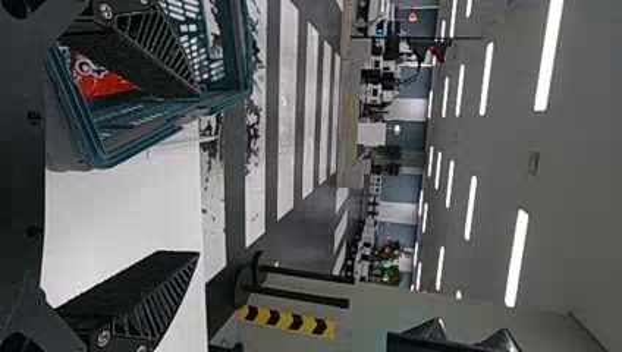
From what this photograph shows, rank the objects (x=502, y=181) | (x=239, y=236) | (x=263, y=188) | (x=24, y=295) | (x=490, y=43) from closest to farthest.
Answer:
1. (x=24, y=295)
2. (x=239, y=236)
3. (x=263, y=188)
4. (x=502, y=181)
5. (x=490, y=43)

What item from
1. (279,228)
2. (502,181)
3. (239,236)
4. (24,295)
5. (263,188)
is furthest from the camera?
(502,181)

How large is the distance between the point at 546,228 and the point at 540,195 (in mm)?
366

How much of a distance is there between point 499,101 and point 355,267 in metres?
6.180

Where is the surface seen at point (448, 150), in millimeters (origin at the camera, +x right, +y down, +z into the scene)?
(3892, -689, 9021)

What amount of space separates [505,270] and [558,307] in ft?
4.336

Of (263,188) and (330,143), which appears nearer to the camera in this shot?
(263,188)

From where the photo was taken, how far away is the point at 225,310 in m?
2.378

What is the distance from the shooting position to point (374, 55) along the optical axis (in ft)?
28.245

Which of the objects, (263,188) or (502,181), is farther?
(502,181)

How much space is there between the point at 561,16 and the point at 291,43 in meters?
2.800

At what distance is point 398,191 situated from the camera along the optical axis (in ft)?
49.112

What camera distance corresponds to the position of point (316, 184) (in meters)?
4.969

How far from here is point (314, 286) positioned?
3.108 m

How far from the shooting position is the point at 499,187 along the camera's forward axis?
4.650 m

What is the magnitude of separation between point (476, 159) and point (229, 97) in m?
6.469

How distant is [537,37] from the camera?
3.797 meters

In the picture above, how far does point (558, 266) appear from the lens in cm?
290.9

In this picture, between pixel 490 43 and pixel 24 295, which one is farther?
pixel 490 43

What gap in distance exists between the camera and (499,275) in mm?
4349

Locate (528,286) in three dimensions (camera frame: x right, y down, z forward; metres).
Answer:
(2.380, 1.230, 3.446)

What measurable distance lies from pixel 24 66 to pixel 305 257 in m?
4.765

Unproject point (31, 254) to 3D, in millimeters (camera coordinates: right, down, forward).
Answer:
(-113, 32, 127)
